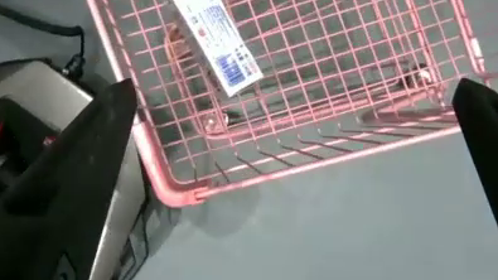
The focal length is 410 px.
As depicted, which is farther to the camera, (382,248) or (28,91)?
(382,248)

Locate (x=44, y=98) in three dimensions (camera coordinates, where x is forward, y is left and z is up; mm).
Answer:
(835, 414, 83)

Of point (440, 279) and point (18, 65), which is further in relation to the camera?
point (440, 279)

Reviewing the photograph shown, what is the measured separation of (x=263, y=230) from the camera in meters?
1.092

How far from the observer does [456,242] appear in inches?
44.44

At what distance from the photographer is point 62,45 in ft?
3.303

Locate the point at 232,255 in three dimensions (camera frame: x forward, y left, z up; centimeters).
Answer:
(109.8, 4.8, -29.8)

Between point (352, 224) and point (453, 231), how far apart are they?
0.280 meters

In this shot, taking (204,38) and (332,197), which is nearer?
(204,38)

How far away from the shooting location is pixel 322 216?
3.594 ft

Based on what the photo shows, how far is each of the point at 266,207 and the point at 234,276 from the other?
200 mm

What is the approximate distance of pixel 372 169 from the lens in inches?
42.67

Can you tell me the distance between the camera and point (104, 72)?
103.8cm

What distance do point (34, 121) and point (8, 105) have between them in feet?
0.204

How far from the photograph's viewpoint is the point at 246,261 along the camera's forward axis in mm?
1103

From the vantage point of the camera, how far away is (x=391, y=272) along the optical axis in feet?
3.711

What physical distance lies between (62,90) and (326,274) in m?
0.787
